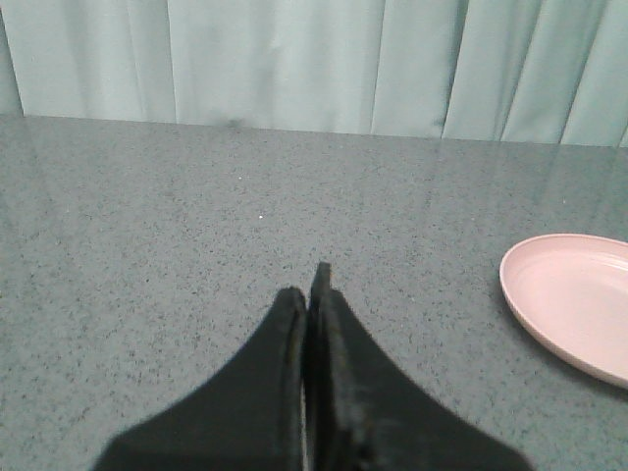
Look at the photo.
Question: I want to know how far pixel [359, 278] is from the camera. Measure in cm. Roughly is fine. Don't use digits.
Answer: forty-six centimetres

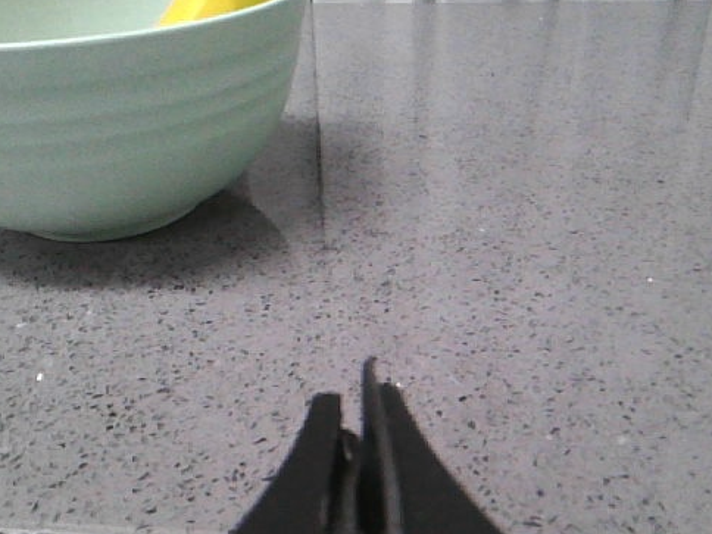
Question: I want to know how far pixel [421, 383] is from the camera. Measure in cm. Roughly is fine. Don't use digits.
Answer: twenty-three centimetres

